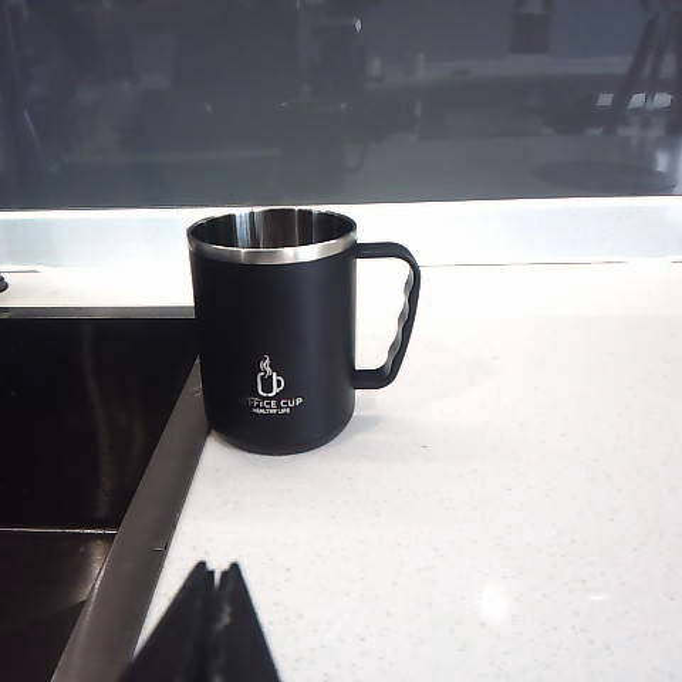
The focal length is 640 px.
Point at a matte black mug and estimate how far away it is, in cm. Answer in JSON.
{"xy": [270, 270], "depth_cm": 28.6}
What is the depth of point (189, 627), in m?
0.082
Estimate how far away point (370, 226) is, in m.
0.591
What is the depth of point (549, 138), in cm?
57.0
